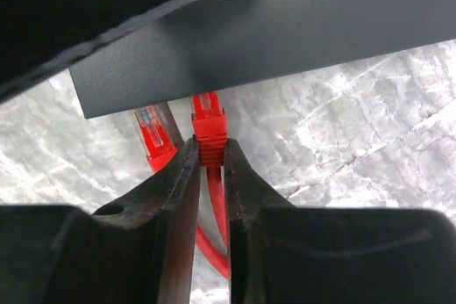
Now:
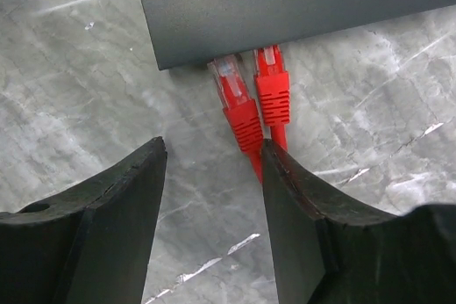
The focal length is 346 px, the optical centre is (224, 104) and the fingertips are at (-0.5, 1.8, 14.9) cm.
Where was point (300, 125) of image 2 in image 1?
[240, 140]
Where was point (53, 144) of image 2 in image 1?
out of view
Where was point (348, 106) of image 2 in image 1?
[291, 123]
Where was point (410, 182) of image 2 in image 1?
[351, 200]
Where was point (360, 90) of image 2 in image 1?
[304, 107]
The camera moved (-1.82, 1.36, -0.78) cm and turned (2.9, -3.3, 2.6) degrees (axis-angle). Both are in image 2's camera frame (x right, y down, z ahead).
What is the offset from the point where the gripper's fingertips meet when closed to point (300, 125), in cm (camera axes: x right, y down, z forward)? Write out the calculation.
Match in image 1: (240, 140)
Lens distortion: small
Corrected for the turn = (240, 140) rotated by (-2.9, 3.3, -2.6) degrees = (262, 157)
Parallax in x = 262 − 300 = -38 px
Pixels from centre = 262 − 224 = 38 px
Depth = (focal length × move right − pixels from centre × move ahead) ÷ parallax = (346 × (-1.82) − 38 × (-0.78)) ÷ (-38) = (-629.72 − (-29.64)) ÷ (-38) = -600.08 ÷ (-38) = 15.8 cm
Right of the camera = (x − centre x) × depth ÷ focal length = (300 − 224) × 15.8 ÷ 346 = 3.5 cm
Down from the camera = (y − centre y) × depth ÷ focal length = (125 − 104) × 15.8 ÷ 346 = 1.0 cm
From the fingertips = (right, down, depth) − fingertips = (3.5, 1.0, 15.8) − (-0.5, 1.8, 14.9) = (4.0, -0.8, 0.9) cm
If I closed now, would that point be between the fingertips? maybe
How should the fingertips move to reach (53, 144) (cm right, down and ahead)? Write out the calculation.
Match in image 1: out of view, so can't triangulate
Estimated depth ≈ 15.7 cm
Right of the camera = (x − centre x) × depth ÷ focal length = (53 − 224) × 15.7 ÷ 346 = -7.8 cm
Down from the camera = (y − centre y) × depth ÷ focal length = (144 − 104) × 15.7 ÷ 346 = 1.8 cm
From the fingertips = (right, down, depth) − fingertips = (-7.8, 1.8, 15.7) − (-0.5, 1.8, 14.9) = (-7.3, 0.0, 0.8) cm
If I closed now, would that point be between the fingertips? no
